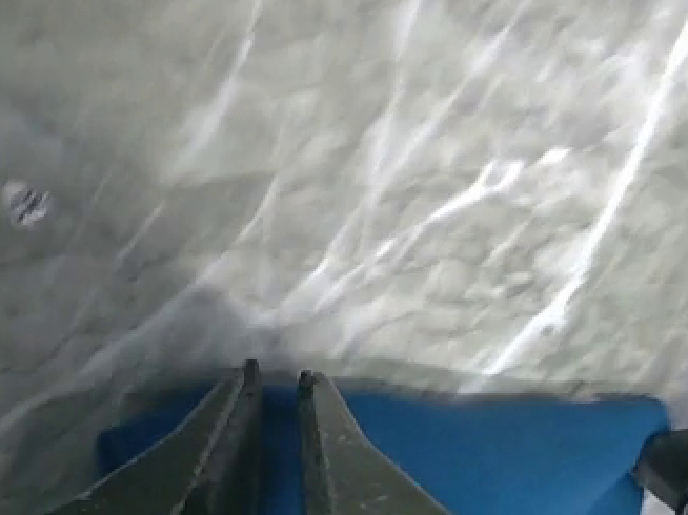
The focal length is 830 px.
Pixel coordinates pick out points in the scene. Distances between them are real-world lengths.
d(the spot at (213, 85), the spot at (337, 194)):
3.5 centimeters.
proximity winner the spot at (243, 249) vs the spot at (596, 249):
The spot at (243, 249).
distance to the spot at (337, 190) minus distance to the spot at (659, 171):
-7.0 centimeters.
